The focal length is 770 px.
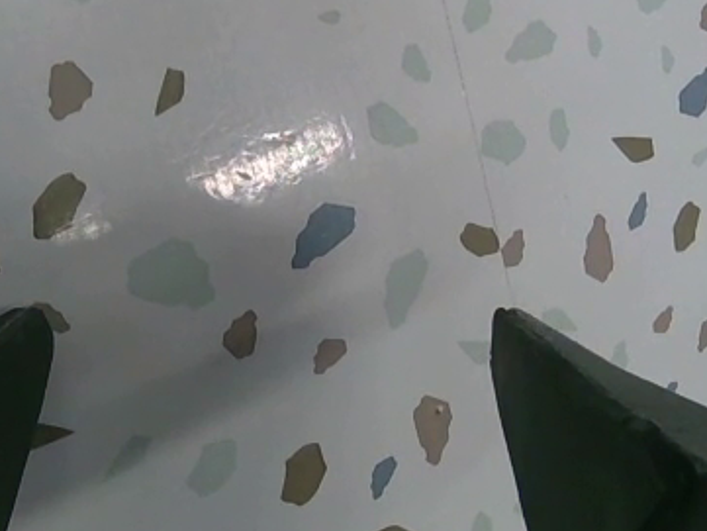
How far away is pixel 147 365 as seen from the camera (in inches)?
6.48

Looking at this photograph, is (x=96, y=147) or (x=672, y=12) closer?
(x=96, y=147)

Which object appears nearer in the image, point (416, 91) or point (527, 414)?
point (527, 414)

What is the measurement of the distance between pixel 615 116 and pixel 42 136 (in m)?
0.158

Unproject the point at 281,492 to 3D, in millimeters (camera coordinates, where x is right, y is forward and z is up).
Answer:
(-18, 191, -55)

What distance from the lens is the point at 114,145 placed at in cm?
14.9

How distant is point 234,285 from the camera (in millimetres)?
171

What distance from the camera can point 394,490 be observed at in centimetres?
21.0

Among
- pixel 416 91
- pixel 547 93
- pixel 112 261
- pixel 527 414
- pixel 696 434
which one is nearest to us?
pixel 696 434

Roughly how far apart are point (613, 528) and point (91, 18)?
4.80 inches

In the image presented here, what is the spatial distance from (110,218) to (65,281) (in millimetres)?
15

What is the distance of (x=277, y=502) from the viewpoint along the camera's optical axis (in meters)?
0.191

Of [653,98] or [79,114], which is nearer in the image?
[79,114]

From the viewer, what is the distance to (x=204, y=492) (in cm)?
17.9

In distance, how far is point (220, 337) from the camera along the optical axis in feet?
0.564

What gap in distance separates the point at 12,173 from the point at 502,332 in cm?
9.7

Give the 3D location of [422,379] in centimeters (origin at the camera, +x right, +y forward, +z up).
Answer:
(1.8, 20.6, -3.0)

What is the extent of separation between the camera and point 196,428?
174 millimetres

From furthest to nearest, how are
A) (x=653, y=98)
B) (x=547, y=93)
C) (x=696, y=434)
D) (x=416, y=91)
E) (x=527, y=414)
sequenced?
1. (x=653, y=98)
2. (x=547, y=93)
3. (x=416, y=91)
4. (x=527, y=414)
5. (x=696, y=434)

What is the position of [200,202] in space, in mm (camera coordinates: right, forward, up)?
(-33, 162, 13)

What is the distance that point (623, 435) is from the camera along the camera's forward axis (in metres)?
0.092

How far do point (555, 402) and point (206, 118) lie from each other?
0.090 metres

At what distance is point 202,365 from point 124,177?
0.046 meters
